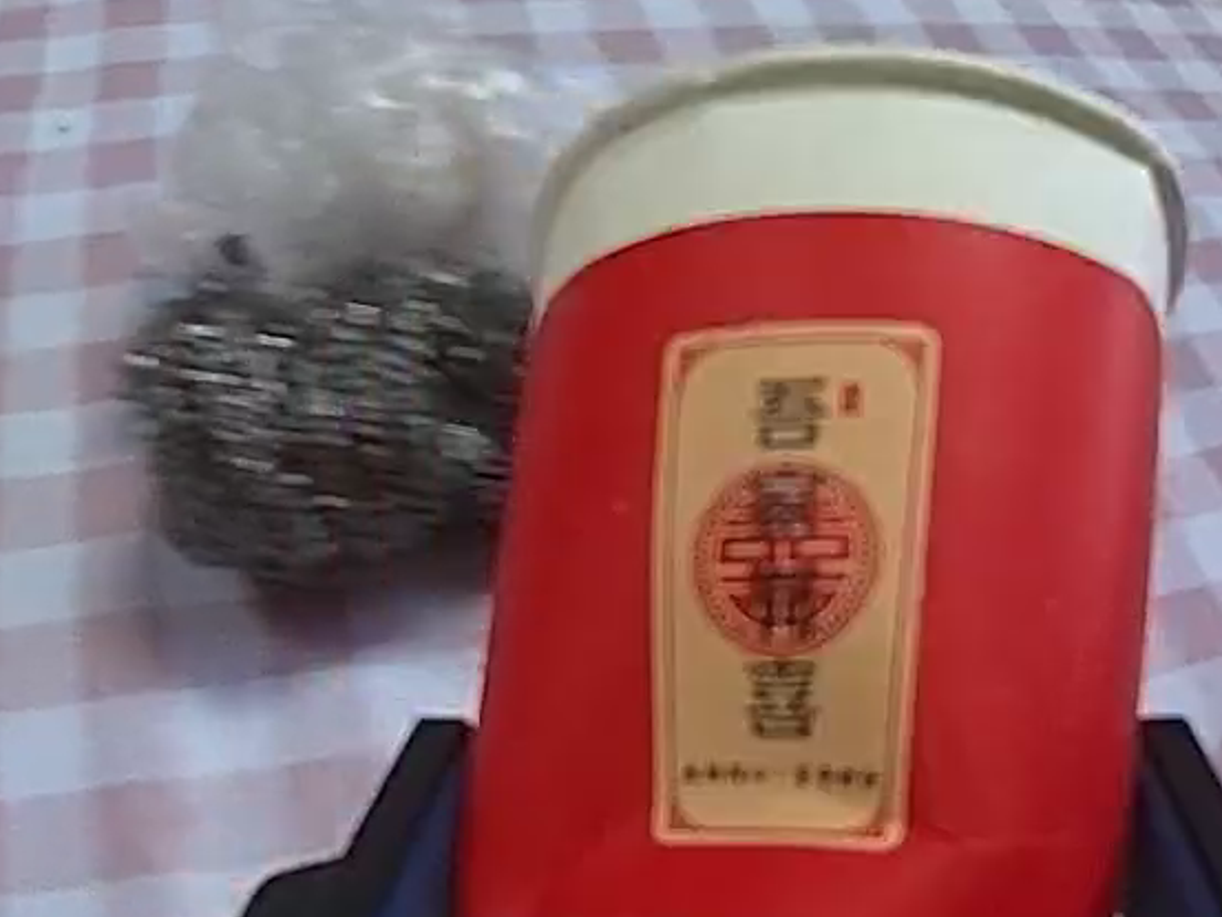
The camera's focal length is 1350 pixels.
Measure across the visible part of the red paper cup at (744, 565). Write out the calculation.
Actual size ≈ 5.3 cm
Endpoints: (504, 537), (1143, 612)
Apparent size = √((1143 − 504)² + (612 − 537)²) = 643 px
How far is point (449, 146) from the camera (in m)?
0.210
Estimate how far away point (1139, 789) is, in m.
0.108
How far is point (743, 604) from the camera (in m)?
0.097
